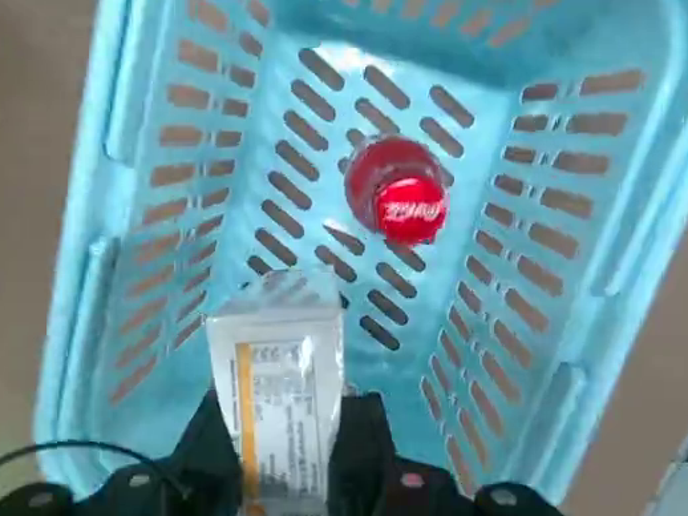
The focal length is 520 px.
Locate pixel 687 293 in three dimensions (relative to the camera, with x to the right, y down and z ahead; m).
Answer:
(0.257, 0.026, 0.390)

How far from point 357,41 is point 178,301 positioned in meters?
0.21

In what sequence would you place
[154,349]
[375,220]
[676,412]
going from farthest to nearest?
[676,412] → [154,349] → [375,220]

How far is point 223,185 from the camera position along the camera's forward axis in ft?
1.10

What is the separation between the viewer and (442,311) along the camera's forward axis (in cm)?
38.6

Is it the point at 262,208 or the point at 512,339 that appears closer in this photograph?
the point at 512,339

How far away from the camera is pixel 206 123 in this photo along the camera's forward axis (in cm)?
27.3

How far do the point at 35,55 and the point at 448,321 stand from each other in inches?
13.90

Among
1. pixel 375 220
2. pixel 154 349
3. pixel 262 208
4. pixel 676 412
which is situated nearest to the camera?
pixel 375 220

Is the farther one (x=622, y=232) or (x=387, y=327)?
(x=387, y=327)

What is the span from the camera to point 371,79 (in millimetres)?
357

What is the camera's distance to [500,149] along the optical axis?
1.163 ft

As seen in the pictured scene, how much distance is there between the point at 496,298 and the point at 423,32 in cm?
17.5

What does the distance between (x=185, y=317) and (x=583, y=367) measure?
0.784 ft

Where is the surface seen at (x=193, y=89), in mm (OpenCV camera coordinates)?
(-73, -81, 245)

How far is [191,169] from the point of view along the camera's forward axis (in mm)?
273

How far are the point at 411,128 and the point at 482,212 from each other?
7.7cm

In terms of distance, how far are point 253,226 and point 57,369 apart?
0.622ft

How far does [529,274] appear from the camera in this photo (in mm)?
273

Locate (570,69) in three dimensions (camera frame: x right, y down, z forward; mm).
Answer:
(121, -101, 277)

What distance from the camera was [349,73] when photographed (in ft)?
1.17

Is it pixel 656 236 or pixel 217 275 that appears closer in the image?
pixel 656 236

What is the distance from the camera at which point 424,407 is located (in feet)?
1.19
